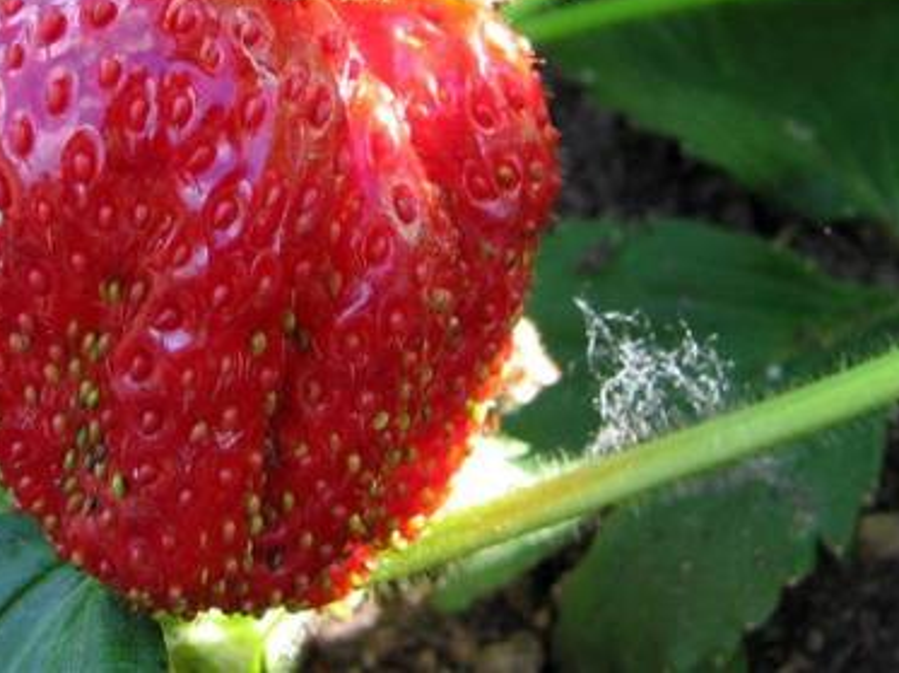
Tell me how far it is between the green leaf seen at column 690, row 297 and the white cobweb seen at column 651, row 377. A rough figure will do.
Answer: They're about 0.02m apart.
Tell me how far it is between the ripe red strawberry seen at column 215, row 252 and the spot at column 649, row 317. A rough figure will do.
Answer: They're about 0.07m apart.
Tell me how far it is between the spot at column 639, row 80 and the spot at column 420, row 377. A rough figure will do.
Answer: They're about 0.08m apart.
